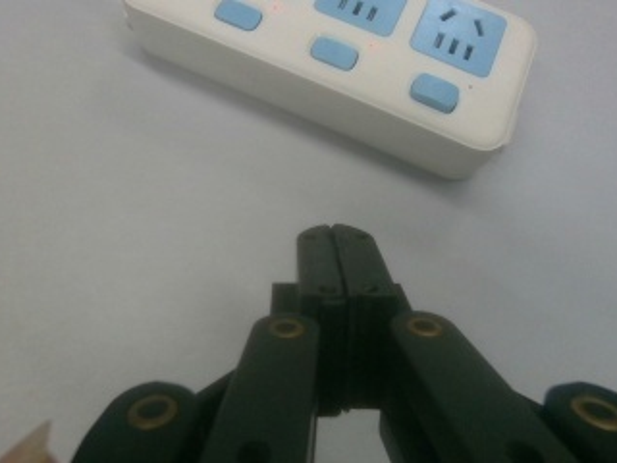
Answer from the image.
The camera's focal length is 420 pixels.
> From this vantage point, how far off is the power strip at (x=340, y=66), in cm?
16.2 cm
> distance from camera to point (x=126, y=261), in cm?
16.1 cm
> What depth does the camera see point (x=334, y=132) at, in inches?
7.3 in
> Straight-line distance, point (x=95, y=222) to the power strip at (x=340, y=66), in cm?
11.5 cm
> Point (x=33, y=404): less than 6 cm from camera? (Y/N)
N
